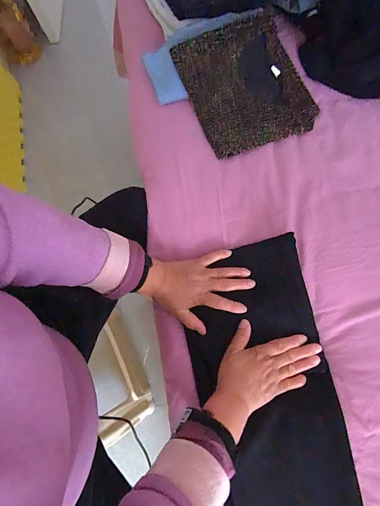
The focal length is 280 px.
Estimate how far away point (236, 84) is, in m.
0.517
